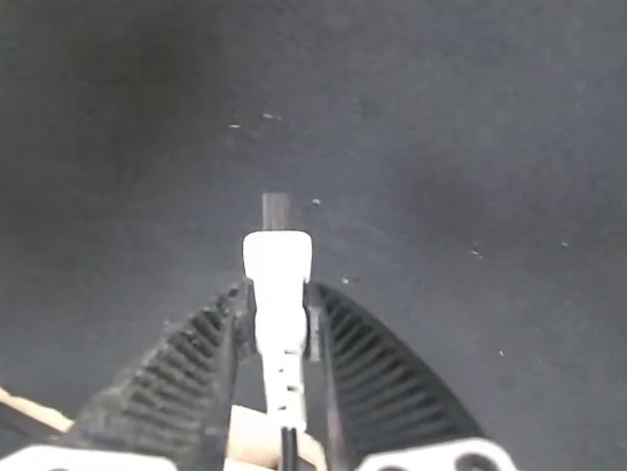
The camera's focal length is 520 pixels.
Query: How far does point [85, 118] lie from the point of view of this shot? Answer in a sentence.
Result: The estimated depth of point [85, 118] from the camera is 169 millimetres.
Query: Quick check: how far is point [125, 285] from the white two-prong plug seen at [277, 266]? Answer in a sentence.
Result: The straight-line distance between point [125, 285] and the white two-prong plug seen at [277, 266] is 97 millimetres.
Query: Measure the straight-line distance from point [291, 102] to point [47, 352]. Answer in a sentence.
Result: Going straight from point [291, 102] to point [47, 352] covers 137 millimetres.
Query: Is point [125, 285] less than 100 millimetres out from the lens? Answer yes or no.
Result: No
Query: Find the distance between point [291, 102] and the camera. Answer in a sentence.
Result: The camera sees point [291, 102] at a depth of 167 millimetres.
Query: Is the separation between the white two-prong plug seen at [277, 266] and the camera under 73 millimetres? Answer yes or no.
Result: No
